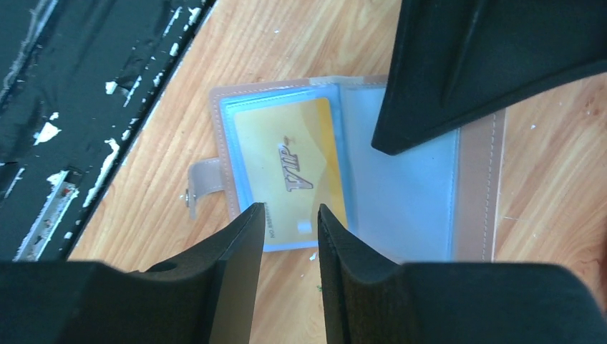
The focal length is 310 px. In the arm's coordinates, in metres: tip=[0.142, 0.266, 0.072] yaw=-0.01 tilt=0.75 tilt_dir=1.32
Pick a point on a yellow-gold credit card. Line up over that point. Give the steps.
Yellow-gold credit card: at (283, 132)
Spot straight below the gripper: (273, 189)
Error right in the image ~ 0.007 m
Error up in the image ~ 0.037 m
Image right, in the arm's axes = (cos(yaw), sin(yaw)) = (cos(-0.01), sin(-0.01)) = (1.000, -0.010)
Image up, in the arm's axes = (-sin(yaw), cos(yaw)) = (0.010, 1.000)
Move = error right * image right + error up * image up = 0.007 * (1.000, -0.010) + 0.037 * (0.010, 1.000) = (0.007, 0.037) m
New position = tip + move = (0.142, 0.266) + (0.007, 0.037) = (0.149, 0.303) m
Length of the move = sqrt(0.007**2 + 0.037**2) = 0.038 m
Already lined up (within 0.02 m)? 0.038 >= 0.02, so no
